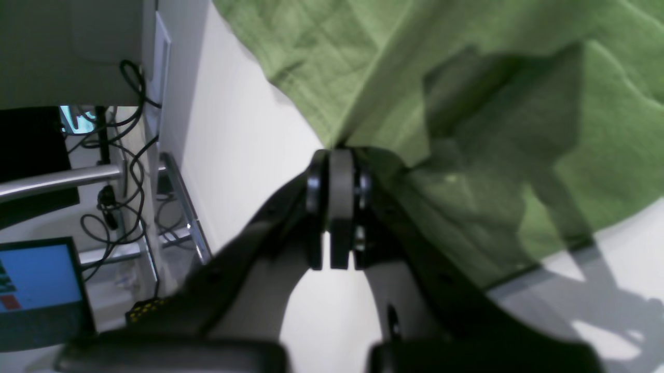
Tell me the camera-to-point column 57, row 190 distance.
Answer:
93.4 cm.
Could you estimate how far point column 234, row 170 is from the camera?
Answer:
33.4 cm.
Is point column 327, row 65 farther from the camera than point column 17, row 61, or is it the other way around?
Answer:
Point column 17, row 61.
